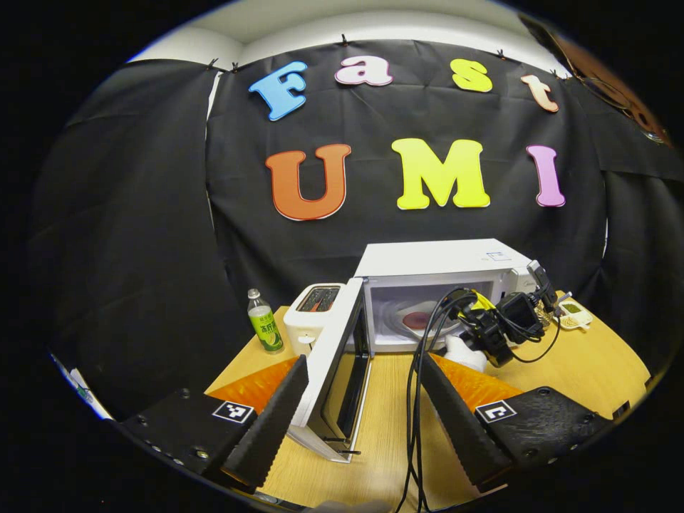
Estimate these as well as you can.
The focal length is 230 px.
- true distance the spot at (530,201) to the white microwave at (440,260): 58 cm
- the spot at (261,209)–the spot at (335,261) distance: 34 cm
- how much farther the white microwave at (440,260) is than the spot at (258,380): 35 cm
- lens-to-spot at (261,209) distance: 77 cm
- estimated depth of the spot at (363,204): 75 cm
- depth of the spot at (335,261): 79 cm
